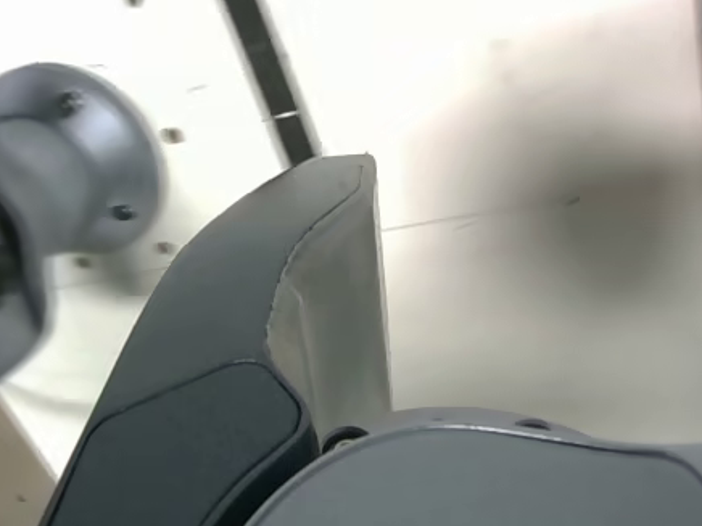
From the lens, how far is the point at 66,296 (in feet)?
1.286

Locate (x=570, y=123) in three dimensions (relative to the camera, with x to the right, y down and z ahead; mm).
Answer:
(95, -61, 266)

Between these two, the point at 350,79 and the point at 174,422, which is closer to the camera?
the point at 174,422

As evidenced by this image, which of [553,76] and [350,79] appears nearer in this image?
[553,76]

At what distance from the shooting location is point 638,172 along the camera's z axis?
0.270 metres

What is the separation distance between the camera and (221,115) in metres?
0.303

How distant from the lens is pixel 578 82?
0.256 meters

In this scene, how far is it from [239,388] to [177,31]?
25.4 cm

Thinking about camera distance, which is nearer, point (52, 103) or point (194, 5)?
point (194, 5)

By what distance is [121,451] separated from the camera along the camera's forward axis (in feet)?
0.228

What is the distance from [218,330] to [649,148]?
24.0 centimetres

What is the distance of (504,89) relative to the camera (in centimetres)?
26.5

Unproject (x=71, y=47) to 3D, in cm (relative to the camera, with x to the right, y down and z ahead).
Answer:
(-13.6, -10.5, 30.3)

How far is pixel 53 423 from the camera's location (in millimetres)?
462

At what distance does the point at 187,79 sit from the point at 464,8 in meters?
0.134

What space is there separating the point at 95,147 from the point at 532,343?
0.797 ft

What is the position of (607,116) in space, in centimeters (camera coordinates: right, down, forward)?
(10.9, -6.2, 26.0)

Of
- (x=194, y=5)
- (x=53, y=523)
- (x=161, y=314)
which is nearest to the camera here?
(x=53, y=523)

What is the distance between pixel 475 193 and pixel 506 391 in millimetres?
122

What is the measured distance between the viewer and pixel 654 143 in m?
0.262

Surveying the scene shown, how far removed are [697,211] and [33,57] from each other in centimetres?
32.6

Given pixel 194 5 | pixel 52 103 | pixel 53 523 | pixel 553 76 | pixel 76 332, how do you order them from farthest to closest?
1. pixel 76 332
2. pixel 52 103
3. pixel 194 5
4. pixel 553 76
5. pixel 53 523

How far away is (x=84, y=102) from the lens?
304mm
